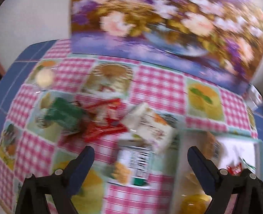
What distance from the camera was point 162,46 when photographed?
0.27 meters

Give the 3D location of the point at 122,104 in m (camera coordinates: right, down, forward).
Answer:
(-0.019, -0.005, 0.245)

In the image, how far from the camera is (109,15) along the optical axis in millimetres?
236

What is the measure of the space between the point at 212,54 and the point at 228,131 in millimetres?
205

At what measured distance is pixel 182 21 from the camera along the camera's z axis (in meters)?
0.21

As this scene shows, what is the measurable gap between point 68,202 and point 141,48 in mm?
327

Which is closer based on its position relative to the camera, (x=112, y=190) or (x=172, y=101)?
(x=112, y=190)

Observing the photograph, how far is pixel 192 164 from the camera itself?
89 millimetres

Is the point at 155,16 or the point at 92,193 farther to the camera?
the point at 155,16

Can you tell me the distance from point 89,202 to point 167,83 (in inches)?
12.06

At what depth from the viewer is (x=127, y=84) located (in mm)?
272

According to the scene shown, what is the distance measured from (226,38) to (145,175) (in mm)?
362

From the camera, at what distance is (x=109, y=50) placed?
31.0 cm

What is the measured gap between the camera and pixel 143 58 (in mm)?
307

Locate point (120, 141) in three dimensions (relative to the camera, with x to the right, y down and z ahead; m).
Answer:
(-0.020, 0.062, 0.208)

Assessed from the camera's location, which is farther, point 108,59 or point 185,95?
point 108,59

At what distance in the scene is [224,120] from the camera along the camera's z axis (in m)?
0.23
